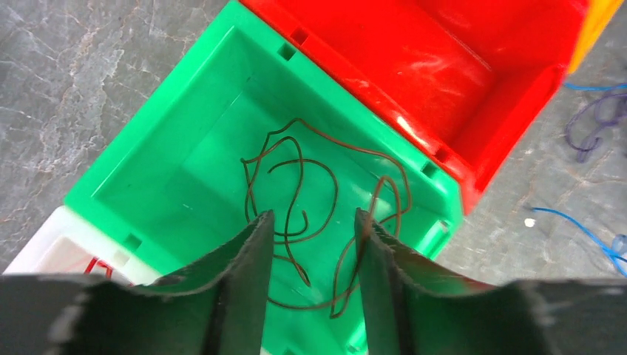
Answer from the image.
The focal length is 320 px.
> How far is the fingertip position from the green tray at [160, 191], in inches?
It's 4.6 inches.
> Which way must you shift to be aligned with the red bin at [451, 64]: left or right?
Looks like right.
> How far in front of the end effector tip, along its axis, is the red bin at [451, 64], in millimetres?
136 millimetres more.
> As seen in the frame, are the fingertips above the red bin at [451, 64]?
No.
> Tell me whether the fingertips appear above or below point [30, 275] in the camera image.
The fingertips appear above point [30, 275] in the camera image.
